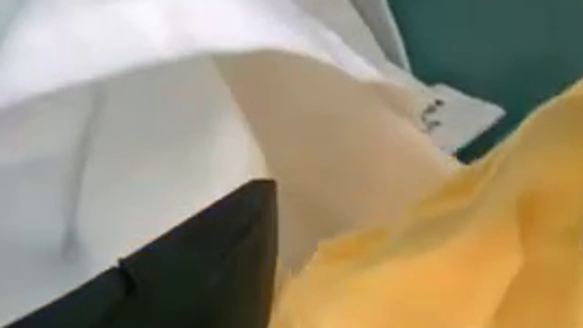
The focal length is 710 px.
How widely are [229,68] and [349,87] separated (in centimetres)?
2.6

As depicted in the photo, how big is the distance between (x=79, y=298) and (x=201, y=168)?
0.07 m

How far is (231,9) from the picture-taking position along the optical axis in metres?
0.13

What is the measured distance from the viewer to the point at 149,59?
0.394ft

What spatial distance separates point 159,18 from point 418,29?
0.12 m

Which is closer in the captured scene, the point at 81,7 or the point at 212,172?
the point at 81,7

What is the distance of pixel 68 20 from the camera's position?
0.387 feet

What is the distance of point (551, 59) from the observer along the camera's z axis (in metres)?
0.20

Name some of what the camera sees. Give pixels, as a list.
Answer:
- white cloth (88, 109)

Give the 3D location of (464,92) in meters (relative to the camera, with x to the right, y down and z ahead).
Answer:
(0.057, -0.023, 0.228)

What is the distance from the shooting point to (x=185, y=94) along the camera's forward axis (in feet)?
0.47

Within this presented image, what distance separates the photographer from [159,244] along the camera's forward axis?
85 mm

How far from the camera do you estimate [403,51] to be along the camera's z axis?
22.6cm

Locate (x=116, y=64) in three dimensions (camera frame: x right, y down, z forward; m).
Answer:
(-0.028, -0.017, 0.119)

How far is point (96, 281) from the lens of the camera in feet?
0.25

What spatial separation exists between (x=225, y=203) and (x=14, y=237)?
2.76 inches
